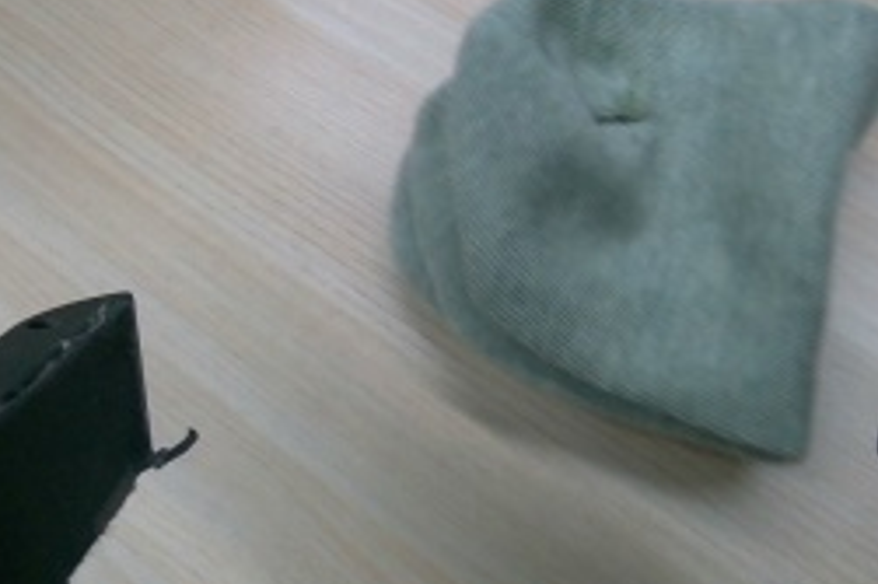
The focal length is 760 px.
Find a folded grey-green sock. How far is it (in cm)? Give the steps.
Pixel: (652, 236)
Endpoints: (415, 135), (833, 236)
Span in the image = √((833 − 415)² + (236 − 135)²) = 430 px
Physical span ≈ 7.4 cm
Distance from the camera = focal length × physical span ÷ span in the image = 760 × 7.4 ÷ 430 = 13.1 cm
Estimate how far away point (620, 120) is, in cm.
14.1
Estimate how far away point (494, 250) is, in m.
0.124
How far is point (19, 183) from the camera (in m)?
0.172
